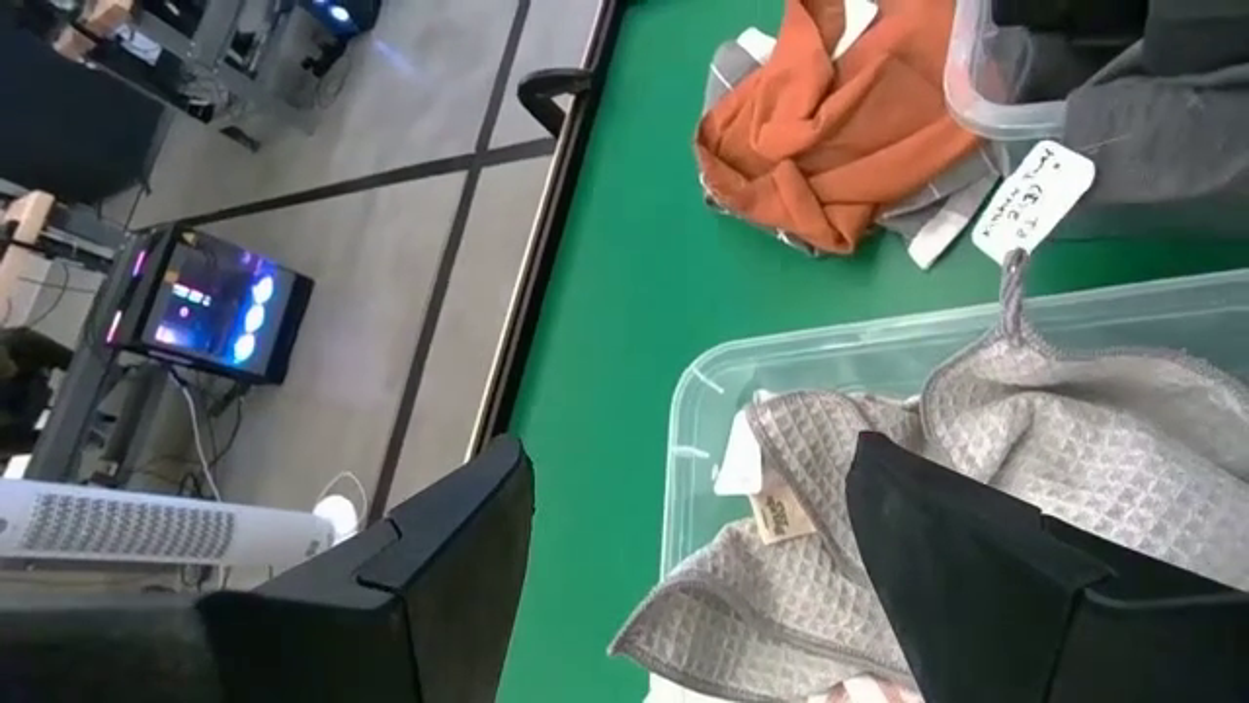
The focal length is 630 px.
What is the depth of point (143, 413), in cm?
258.0
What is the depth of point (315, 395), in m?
2.345
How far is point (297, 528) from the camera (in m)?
1.921
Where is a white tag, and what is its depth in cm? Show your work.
Position in the image: (1031, 196)
Opposite edges: (1007, 180), (1057, 223)
Size in the image = √((1057 − 1007)² + (223 − 180)²) = 66 px
True size ≈ 2.5 cm
Depth = focal length × true size ÷ size in the image = 630 × 2.5 ÷ 66 = 23.9 cm
